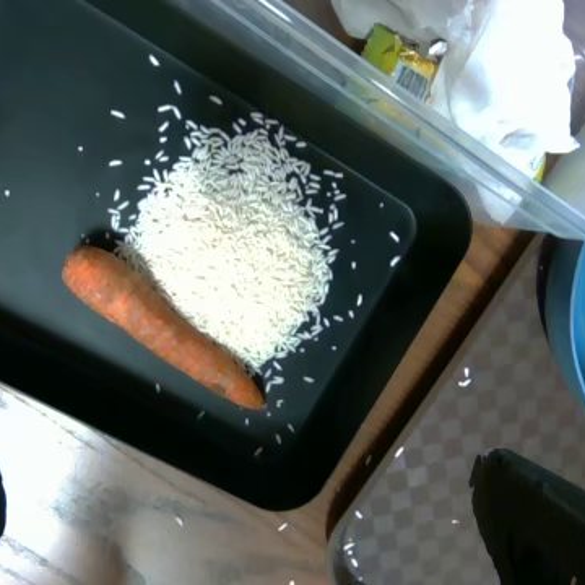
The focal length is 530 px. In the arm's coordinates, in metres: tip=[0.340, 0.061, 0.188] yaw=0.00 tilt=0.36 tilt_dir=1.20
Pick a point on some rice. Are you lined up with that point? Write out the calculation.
Rice: pixel (231, 236)
Spot straight below the gripper: (184, 313)
Offset right in the image: about 0.024 m
Offset up in the image: about 0.040 m
Image right, in the arm's axes = (cos(yaw), sin(yaw)) = (cos(0.00), sin(0.00)) = (1.000, 0.000)
Image up, in the arm's axes = (-sin(yaw), cos(yaw)) = (0.000, 1.000)
Move = offset right * image right + offset up * image up = 0.024 * (1.000, 0.000) + 0.040 * (0.000, 1.000) = (0.024, 0.040) m
Target = tip + move = (0.340, 0.061) + (0.024, 0.040) = (0.364, 0.101) m
Length of the move = sqrt(0.024^2 + 0.040^2) = 0.047 m
Lined up (within 0.02 m)? 0.047 >= 0.02, so no
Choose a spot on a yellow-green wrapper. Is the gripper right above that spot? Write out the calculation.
Yellow-green wrapper: pixel (402, 59)
Spot straight below the gripper: (184, 313)
Offset right in the image: about 0.101 m
Offset up in the image: about 0.126 m
Image right, in the arm's axes = (cos(yaw), sin(yaw)) = (cos(0.00), sin(0.00)) = (1.000, 0.000)
Image up, in the arm's axes = (-sin(yaw), cos(yaw)) = (0.000, 1.000)
Move = offset right * image right + offset up * image up = 0.101 * (1.000, 0.000) + 0.126 * (0.000, 1.000) = (0.101, 0.126) m
Target = tip + move = (0.340, 0.061) + (0.101, 0.126) = (0.441, 0.187) m
Length of the move = sqrt(0.101^2 + 0.126^2) = 0.161 m
Lined up (within 0.02 m)? 0.161 >= 0.02, so no
